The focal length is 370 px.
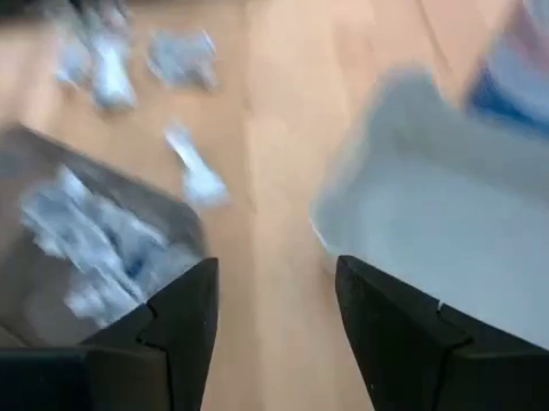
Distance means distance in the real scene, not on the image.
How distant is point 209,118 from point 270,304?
0.595ft

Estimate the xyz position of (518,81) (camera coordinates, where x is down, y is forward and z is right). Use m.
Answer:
(-0.073, 0.233, 0.143)

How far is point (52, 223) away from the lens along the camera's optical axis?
0.925 ft

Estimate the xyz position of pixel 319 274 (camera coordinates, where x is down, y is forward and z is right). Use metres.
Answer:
(0.050, 0.271, 0.032)

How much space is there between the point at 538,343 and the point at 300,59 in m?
0.294

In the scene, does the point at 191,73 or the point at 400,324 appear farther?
the point at 191,73

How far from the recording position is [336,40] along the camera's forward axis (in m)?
0.376

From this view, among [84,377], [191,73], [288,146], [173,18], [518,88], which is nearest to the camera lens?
[84,377]

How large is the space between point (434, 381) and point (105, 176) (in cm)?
25.8

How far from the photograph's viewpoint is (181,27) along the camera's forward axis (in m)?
0.404

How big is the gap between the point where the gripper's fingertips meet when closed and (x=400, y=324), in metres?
0.043

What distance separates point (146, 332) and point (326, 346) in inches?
8.21

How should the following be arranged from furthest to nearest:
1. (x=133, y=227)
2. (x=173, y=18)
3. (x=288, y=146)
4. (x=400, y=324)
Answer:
(x=173, y=18)
(x=288, y=146)
(x=133, y=227)
(x=400, y=324)

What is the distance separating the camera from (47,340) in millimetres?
258

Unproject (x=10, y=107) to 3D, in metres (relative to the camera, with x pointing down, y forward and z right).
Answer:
(-0.105, 0.371, -0.282)

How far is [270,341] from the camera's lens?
25.2cm

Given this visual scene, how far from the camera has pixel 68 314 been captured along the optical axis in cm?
26.6

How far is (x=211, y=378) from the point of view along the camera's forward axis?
0.244m

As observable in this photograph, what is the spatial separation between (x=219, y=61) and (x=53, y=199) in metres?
0.209

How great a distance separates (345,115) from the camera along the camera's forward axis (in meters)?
0.333

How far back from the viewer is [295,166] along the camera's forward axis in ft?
1.030

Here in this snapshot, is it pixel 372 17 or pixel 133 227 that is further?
pixel 372 17

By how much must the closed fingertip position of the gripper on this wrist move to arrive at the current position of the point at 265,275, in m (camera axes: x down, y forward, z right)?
(0.032, 0.164, -0.007)

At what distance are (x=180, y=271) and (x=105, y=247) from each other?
58mm

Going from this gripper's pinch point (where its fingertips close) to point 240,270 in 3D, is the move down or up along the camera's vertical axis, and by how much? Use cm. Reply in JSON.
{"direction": "down", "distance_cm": 2.9}

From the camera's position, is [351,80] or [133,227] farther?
[351,80]

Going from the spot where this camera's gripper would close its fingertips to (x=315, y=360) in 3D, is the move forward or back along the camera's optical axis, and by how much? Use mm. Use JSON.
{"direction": "forward", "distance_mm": 136}
